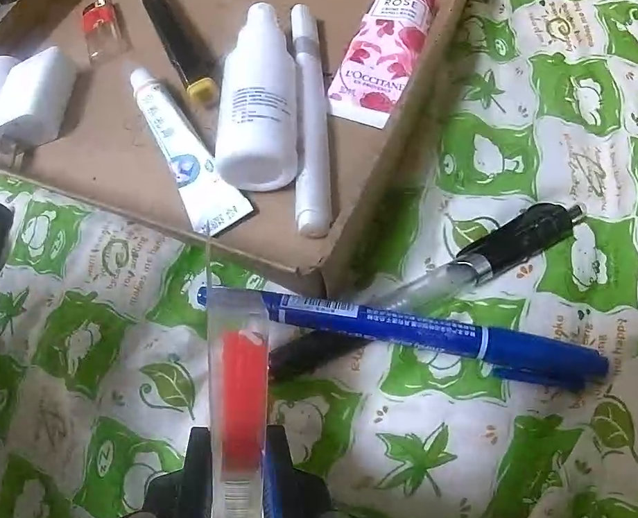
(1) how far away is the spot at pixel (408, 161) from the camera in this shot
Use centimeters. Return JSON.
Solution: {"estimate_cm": 16}
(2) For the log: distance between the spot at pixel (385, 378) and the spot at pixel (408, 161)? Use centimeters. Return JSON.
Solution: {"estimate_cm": 8}
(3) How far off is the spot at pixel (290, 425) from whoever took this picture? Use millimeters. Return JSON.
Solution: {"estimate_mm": 131}
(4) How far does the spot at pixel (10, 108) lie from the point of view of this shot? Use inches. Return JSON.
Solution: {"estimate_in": 7}
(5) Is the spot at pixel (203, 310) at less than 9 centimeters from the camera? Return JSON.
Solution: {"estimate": false}
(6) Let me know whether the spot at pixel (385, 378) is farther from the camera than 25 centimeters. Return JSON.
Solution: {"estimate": false}
